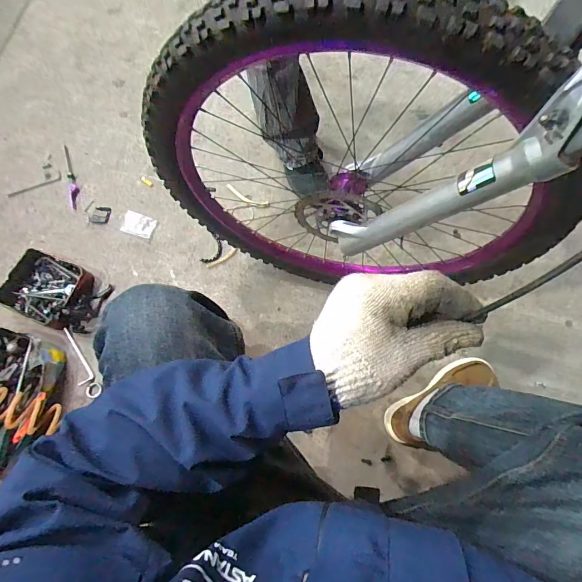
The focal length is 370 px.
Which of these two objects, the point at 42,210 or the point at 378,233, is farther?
the point at 42,210

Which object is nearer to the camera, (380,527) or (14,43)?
(380,527)

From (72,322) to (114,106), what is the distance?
577 mm

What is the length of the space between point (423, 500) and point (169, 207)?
84.2cm

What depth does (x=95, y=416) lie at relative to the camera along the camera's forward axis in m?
0.297

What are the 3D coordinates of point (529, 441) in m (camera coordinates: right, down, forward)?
(0.306, 0.193, 0.473)

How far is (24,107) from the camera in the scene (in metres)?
0.887

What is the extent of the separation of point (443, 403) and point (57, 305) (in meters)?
0.864

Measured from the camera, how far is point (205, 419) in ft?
0.940

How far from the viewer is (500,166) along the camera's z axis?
1.223 feet

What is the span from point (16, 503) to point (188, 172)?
503 millimetres

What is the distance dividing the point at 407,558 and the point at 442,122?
19.39 inches

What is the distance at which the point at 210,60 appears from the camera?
400 millimetres

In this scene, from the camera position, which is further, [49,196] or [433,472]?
[49,196]

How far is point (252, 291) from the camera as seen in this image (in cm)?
91.7

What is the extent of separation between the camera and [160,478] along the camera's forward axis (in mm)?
282

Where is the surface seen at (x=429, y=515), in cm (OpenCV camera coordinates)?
(16.9, 27.4, 45.0)

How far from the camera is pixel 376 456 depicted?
82.6 cm

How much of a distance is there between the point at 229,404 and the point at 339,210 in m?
0.397

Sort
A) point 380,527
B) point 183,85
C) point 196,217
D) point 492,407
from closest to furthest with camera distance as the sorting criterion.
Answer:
point 380,527, point 183,85, point 492,407, point 196,217

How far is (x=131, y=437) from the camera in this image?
292mm

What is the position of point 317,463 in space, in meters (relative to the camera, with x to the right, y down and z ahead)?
(0.060, 0.381, 0.816)

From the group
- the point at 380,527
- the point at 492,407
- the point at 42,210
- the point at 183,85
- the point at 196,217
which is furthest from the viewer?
the point at 42,210
